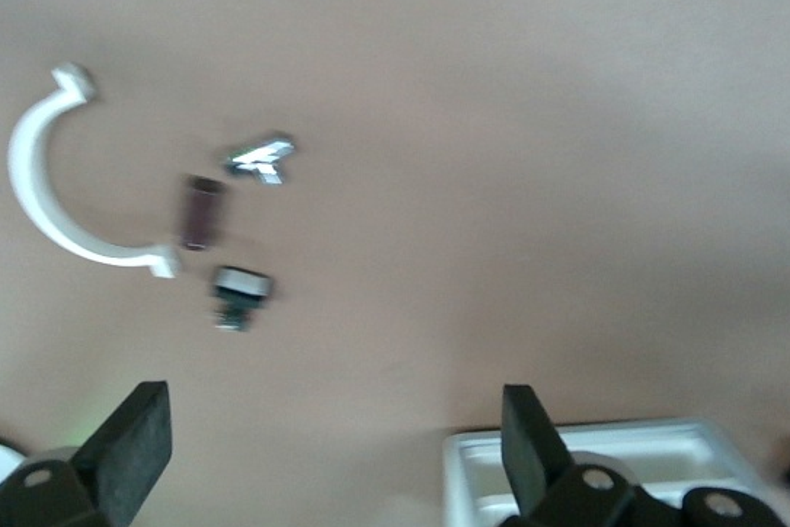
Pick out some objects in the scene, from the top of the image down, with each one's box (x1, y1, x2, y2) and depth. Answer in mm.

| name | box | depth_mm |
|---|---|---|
| white curved plastic handle | [9, 64, 179, 278] | 483 |
| shiny metal connector | [224, 134, 295, 186] | 484 |
| black electrical connector | [211, 266, 272, 332] | 519 |

